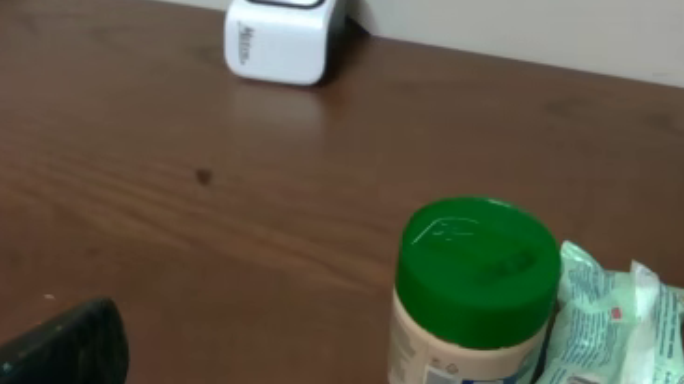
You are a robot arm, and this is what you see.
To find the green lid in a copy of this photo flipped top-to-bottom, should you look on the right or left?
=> right
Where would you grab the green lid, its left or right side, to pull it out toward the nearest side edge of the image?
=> right
